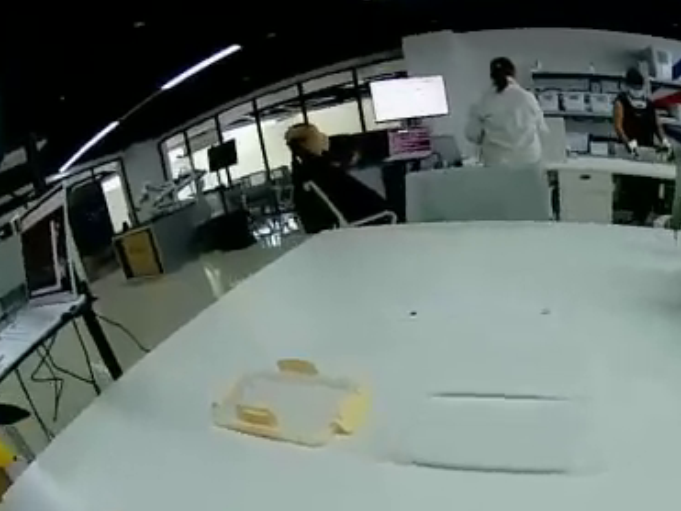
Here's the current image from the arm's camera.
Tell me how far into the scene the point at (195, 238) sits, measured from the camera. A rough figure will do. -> Depth: 17 ft.
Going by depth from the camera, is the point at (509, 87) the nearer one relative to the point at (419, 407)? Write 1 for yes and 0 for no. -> 0
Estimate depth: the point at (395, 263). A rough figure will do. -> The point at (395, 263) sits about 3 ft away.
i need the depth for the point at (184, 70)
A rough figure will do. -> The point at (184, 70) sits about 14 ft away.
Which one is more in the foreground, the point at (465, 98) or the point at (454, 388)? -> The point at (454, 388) is closer.
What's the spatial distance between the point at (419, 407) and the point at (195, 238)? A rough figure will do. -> Around 17 ft, point to point.
